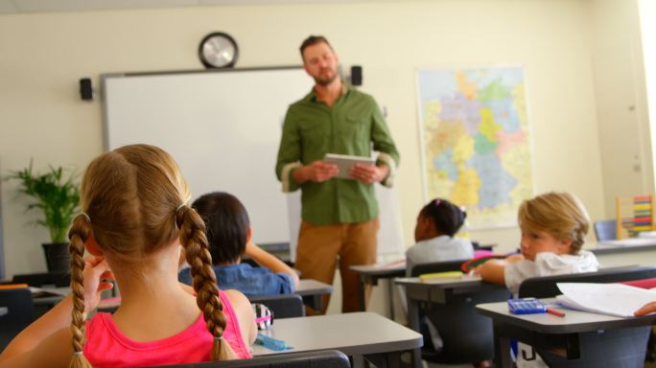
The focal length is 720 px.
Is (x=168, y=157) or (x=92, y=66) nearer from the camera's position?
(x=168, y=157)

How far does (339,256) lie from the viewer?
430cm

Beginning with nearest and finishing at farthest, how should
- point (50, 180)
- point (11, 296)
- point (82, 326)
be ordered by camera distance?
point (82, 326) < point (11, 296) < point (50, 180)

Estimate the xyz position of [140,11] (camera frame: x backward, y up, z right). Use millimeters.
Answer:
(-6340, 1507, -1642)

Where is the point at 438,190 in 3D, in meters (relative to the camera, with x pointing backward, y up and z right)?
(-6.62, -0.06, 1.01)

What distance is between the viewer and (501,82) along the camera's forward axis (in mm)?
6762

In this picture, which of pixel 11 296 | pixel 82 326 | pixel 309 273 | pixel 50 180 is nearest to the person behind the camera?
pixel 82 326

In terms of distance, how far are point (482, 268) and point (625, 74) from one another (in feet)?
14.6

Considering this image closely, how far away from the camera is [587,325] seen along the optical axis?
166cm

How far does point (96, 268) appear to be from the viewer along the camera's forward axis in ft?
4.89

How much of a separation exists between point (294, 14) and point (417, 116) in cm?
144

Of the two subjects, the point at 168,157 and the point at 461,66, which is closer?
the point at 168,157

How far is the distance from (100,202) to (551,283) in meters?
1.41

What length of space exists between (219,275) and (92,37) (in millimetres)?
4574

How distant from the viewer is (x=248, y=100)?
6.31 m

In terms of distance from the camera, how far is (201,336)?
1202mm

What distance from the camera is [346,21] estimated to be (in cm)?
659

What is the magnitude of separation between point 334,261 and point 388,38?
3.22m

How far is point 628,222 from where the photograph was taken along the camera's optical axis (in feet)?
15.7

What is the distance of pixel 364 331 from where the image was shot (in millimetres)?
1714

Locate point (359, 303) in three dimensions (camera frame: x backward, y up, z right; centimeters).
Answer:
(-401, -66, 17)

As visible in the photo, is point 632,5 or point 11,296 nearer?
point 11,296

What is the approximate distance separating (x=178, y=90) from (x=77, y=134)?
3.08 feet
